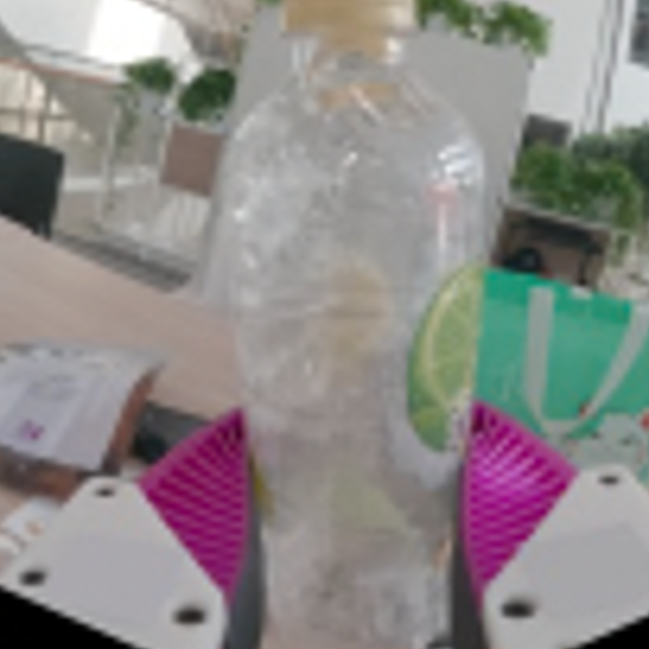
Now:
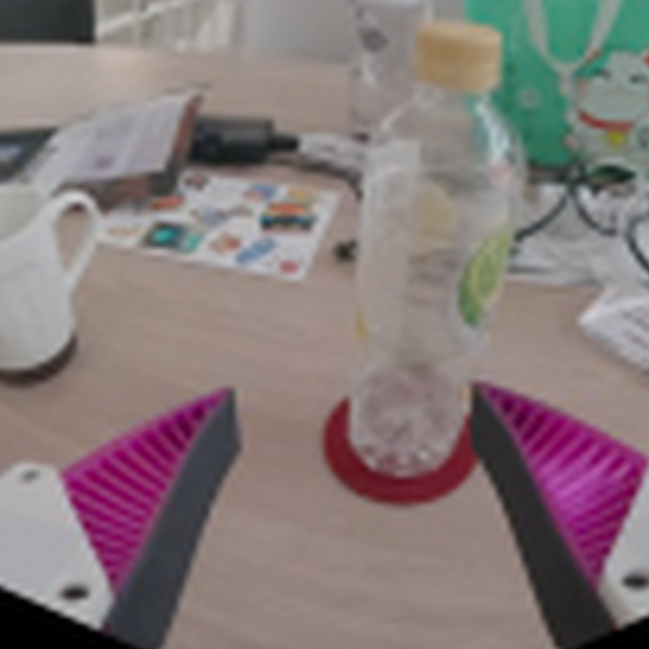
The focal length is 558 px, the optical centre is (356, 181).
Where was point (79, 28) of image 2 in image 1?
[38, 211]
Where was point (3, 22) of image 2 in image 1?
out of view
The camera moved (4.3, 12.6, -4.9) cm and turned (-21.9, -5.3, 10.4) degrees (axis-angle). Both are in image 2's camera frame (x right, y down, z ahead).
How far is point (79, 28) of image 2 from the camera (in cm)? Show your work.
In image 1: (38, 211)
Lens distortion: too large to triangulate
Depth ~ 151.8 cm
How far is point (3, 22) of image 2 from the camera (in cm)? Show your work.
In image 1: out of view, so can't triangulate
Depth ~ 149.8 cm
